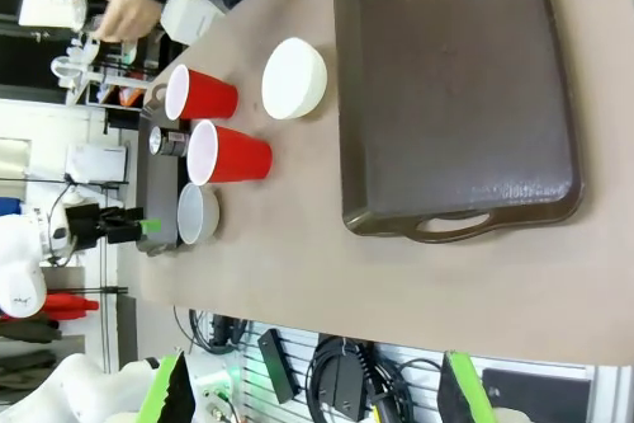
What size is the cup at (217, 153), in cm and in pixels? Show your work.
Actual size ≈ 13.1 cm
Edge pixels: (188, 153), (271, 153)
Apparent size = 271 − 188 = 83 px
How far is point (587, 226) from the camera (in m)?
0.343
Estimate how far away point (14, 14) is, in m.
3.155
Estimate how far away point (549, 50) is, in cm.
36.0
